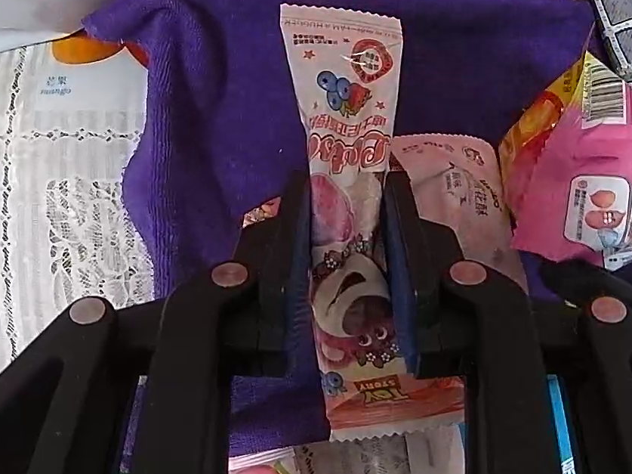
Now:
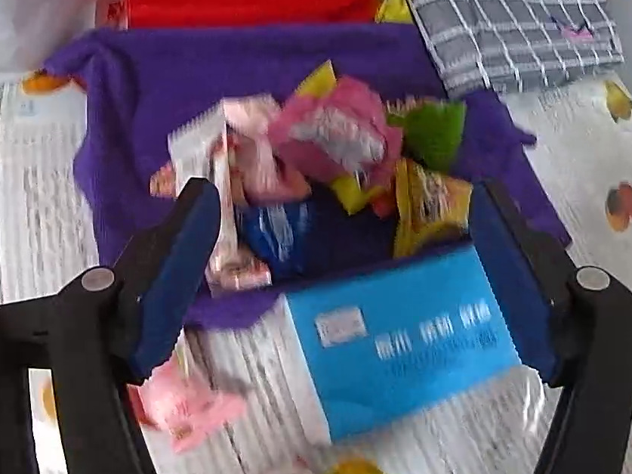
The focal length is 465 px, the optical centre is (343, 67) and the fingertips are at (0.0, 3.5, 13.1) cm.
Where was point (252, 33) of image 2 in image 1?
out of view
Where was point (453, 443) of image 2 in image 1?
out of view
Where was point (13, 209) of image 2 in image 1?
[31, 241]
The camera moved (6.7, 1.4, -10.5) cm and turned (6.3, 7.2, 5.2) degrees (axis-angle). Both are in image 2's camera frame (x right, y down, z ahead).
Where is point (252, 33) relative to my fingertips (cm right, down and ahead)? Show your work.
Same point in image 1: out of view, so can't triangulate
Depth by eye: about 36.3 cm
Right of the camera = (x - centre x) * depth / focal length = (252 - 343) * 36.3 / 465 = -7.1 cm
Down from the camera = (y - centre y) * depth / focal length = (33 - 67) * 36.3 / 465 = -2.7 cm
Offset = (right, down, depth) - fingertips = (-7.1, -2.7, 36.3) - (0.0, 3.5, 13.1) = (-7.1, -6.2, 23.2) cm
Between the fingers? no
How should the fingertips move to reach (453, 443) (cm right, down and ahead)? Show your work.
Same point in image 1: out of view, so can't triangulate
Depth by eye: about 22.7 cm
Right of the camera: about 7.3 cm
Down from the camera: about 25.0 cm
Offset = (right, down, depth) - fingertips = (7.3, 25.0, 22.7) - (0.0, 3.5, 13.1) = (7.3, 21.5, 9.6) cm
Between the fingers? no
